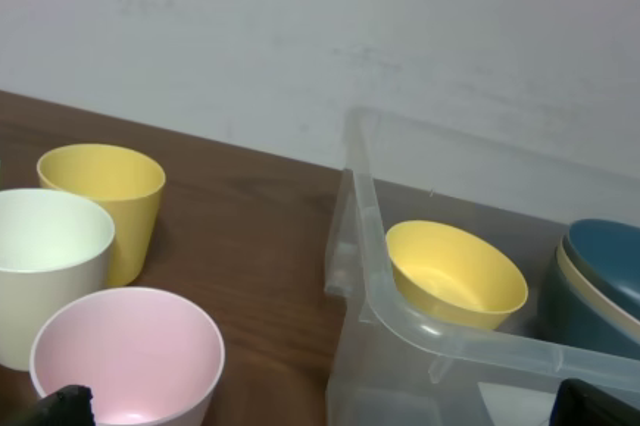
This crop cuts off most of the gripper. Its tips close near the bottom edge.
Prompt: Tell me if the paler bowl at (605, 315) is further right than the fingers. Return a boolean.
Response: True

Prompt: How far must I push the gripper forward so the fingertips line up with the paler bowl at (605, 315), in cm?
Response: 20.1 centimetres.

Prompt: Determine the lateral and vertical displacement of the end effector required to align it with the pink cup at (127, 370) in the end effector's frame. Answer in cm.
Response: Left: 9.6 centimetres, then down: 9.7 centimetres.

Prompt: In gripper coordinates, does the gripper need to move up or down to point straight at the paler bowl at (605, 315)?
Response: Down.

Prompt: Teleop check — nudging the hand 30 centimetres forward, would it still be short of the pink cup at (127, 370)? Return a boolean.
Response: False

